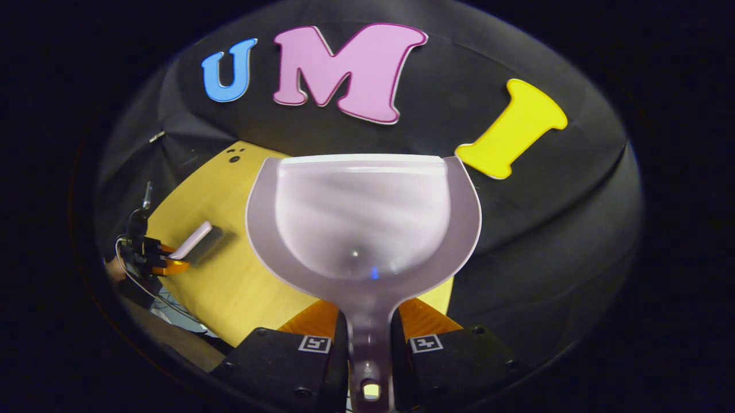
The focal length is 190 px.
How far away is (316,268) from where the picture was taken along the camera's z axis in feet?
0.508

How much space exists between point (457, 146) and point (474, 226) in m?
0.306

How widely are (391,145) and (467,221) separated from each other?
348 mm

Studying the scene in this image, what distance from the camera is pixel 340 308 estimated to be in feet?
0.346

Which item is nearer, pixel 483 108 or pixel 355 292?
pixel 355 292

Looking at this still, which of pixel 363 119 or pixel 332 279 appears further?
pixel 363 119

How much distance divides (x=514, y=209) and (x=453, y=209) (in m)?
0.404

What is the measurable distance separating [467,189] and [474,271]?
1.620ft

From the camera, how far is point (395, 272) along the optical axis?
0.156m

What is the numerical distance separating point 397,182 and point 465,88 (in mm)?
285

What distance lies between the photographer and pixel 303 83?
0.320 metres

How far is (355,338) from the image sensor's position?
3.26 inches

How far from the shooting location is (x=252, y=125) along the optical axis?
540mm

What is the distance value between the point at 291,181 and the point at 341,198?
0.057m

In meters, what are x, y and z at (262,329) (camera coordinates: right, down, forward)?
(-0.055, 0.070, 0.064)

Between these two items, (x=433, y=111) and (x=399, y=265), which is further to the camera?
(x=433, y=111)

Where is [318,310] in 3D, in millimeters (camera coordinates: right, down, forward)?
(-33, 76, 103)

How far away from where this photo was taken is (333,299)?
11.5cm

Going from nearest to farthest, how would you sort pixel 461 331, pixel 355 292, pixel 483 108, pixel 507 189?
pixel 461 331 → pixel 355 292 → pixel 483 108 → pixel 507 189

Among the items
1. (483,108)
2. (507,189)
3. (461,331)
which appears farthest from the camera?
(507,189)

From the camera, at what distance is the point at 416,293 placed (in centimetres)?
11.7

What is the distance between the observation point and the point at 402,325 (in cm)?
8.5

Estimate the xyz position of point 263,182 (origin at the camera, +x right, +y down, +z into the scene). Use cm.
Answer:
(-10.3, -3.2, 15.7)
